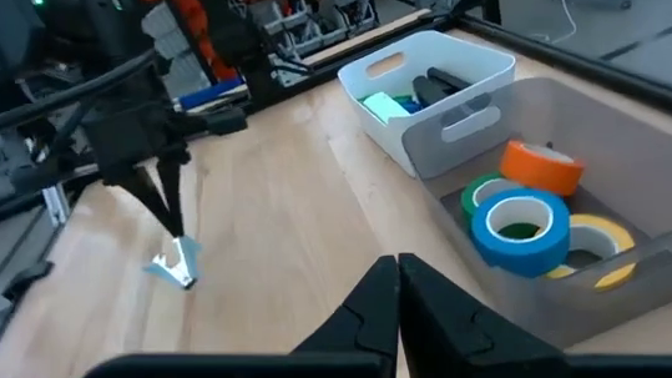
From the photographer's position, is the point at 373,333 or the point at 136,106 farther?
the point at 136,106

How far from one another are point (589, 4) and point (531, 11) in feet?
1.302

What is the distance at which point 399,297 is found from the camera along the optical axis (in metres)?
0.078

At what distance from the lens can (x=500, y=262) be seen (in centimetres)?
25.4

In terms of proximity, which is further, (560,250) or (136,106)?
(136,106)

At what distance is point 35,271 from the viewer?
1.743 ft

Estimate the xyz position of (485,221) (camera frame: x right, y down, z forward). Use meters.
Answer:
(0.105, 0.023, 0.274)

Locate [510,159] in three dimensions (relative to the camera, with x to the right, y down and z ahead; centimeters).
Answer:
(14.4, -2.5, 32.3)

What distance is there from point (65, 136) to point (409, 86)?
39.5 cm

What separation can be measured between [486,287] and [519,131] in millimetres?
176

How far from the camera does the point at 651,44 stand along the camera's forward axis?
2.135 metres

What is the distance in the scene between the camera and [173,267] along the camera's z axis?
428mm

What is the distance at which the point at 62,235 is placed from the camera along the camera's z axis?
607 mm

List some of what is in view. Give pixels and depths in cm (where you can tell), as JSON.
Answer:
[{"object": "tape rolls", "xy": [531, 211], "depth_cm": 27.2}, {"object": "black stapler", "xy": [445, 86]}]

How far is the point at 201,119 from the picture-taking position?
14.35 inches

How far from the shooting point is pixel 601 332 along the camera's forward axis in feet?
0.776

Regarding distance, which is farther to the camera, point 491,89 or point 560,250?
point 491,89

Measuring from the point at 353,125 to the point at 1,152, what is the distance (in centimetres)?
415.9
